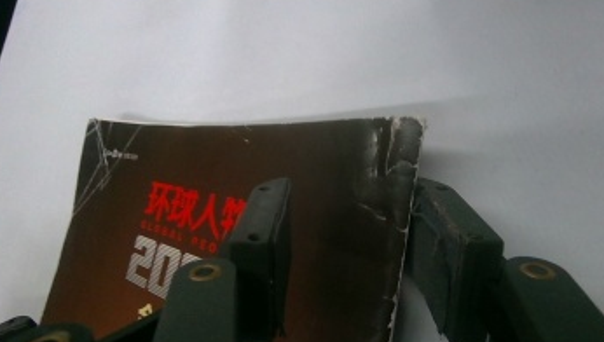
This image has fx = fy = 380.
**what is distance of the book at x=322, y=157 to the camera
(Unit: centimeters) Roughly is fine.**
~12 cm

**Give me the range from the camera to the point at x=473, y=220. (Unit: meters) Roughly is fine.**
~0.07 m

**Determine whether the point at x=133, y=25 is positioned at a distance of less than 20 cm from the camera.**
Nope

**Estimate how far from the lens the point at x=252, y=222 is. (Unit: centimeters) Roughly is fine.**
~8 cm

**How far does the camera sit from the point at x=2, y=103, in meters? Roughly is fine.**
~0.41 m

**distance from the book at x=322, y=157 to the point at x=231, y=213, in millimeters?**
~53 mm

